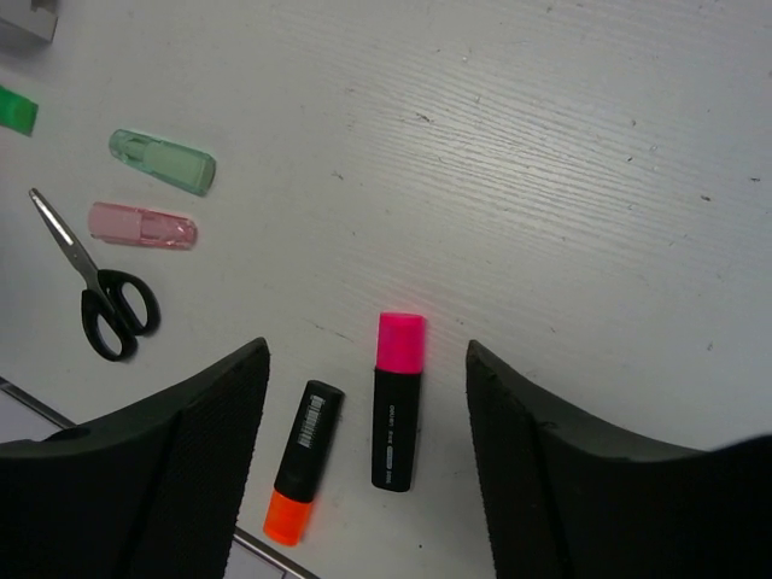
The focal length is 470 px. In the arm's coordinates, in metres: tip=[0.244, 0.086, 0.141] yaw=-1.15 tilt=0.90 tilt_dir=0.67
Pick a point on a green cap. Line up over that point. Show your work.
Green cap: at (22, 107)
Spot straight below the gripper: (444, 320)
Gap right in the image ≈ -0.322 m
Gap up in the image ≈ 0.153 m
Image right, in the arm's axes = (cos(yaw), sin(yaw)) = (cos(-1.15), sin(-1.15)) = (0.408, -0.913)
Image up, in the arm's axes = (-sin(yaw), cos(yaw)) = (0.913, 0.408)
Move = gap right * image right + gap up * image up = -0.322 * (0.408, -0.913) + 0.153 * (0.913, 0.408) = (0.008, 0.356) m
Goal = tip + move = (0.244, 0.086) + (0.008, 0.356) = (0.252, 0.442) m
Length of the move = sqrt(0.008^2 + 0.356^2) = 0.356 m
Lined up already (within 0.02 m)? 0.356 >= 0.02, so no
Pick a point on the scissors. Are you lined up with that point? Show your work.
Scissors: at (103, 300)
Spot straight below the gripper: (444, 320)
Gap right in the image ≈ -0.251 m
Gap up in the image ≈ 0.007 m
Image right, in the arm's axes = (cos(yaw), sin(yaw)) = (cos(-1.15), sin(-1.15)) = (0.408, -0.913)
Image up, in the arm's axes = (-sin(yaw), cos(yaw)) = (0.913, 0.408)
Move = gap right * image right + gap up * image up = -0.251 * (0.408, -0.913) + 0.007 * (0.913, 0.408) = (-0.096, 0.232) m
Goal = tip + move = (0.244, 0.086) + (-0.096, 0.232) = (0.148, 0.318) m
Length of the move = sqrt((-0.096)^2 + 0.232^2) = 0.251 m
Lined up (within 0.02 m)? 0.251 >= 0.02, so no
